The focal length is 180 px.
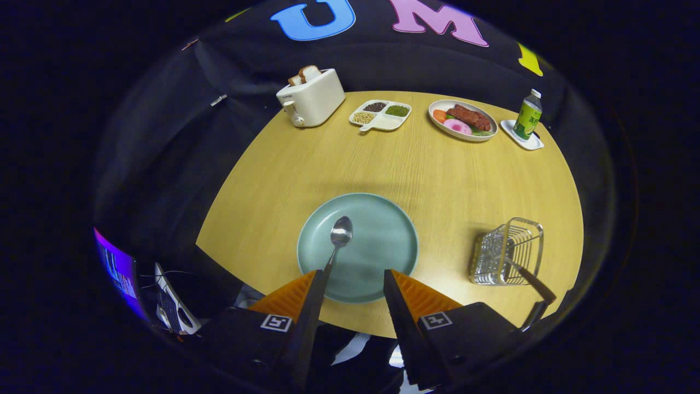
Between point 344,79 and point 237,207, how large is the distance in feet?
2.239

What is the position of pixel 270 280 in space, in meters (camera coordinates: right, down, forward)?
(-0.169, 0.179, 0.305)

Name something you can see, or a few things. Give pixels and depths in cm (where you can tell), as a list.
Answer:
- food plate (462, 120): 36.8 cm
- spoon (339, 236): 31.5 cm
- desk (415, 169): 35.3 cm
- wire cutlery holder (507, 253)
- toaster (311, 98): 41.8 cm
- fork (533, 282)

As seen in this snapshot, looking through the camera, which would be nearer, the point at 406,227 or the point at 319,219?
the point at 406,227

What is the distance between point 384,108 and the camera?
1.538 feet

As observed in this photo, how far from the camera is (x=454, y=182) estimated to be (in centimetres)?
31.6

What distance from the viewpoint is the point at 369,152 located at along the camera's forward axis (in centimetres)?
40.7

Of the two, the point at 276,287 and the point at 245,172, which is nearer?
the point at 276,287

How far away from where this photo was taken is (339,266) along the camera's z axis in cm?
29.1

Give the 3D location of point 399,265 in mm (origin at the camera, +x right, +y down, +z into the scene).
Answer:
(72, 111, 265)

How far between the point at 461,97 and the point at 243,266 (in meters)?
0.959

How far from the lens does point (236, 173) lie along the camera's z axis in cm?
51.1

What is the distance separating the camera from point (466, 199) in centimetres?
29.4

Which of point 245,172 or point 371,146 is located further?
point 245,172

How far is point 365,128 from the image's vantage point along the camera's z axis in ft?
1.404

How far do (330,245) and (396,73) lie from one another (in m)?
0.711

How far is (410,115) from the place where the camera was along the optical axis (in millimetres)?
451

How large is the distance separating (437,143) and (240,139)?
1.038 metres
